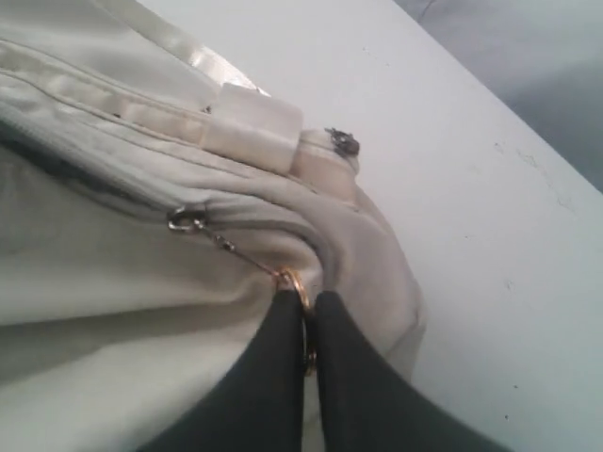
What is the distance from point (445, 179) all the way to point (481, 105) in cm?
8.7

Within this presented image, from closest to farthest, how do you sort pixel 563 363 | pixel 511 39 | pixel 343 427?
1. pixel 343 427
2. pixel 563 363
3. pixel 511 39

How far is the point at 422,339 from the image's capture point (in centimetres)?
34.6

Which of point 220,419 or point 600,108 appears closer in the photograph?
point 220,419

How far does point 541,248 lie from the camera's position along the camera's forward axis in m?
0.387

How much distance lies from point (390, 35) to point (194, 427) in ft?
1.400

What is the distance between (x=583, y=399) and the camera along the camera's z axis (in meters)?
0.352

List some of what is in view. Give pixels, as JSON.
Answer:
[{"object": "small brass ring", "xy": [296, 282]}, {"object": "zip slider", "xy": [185, 219]}]

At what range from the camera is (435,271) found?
36.5cm

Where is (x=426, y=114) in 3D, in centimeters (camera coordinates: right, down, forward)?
(11.1, -8.1, 41.2)

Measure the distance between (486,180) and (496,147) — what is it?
35 millimetres

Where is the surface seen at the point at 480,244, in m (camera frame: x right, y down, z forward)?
(0.146, 0.031, 0.379)

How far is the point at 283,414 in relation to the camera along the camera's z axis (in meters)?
0.069

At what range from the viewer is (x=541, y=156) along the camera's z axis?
418mm

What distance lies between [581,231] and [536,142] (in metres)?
0.086

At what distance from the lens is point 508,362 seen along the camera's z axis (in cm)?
35.2

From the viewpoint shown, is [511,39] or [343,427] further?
[511,39]

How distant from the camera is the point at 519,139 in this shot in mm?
420
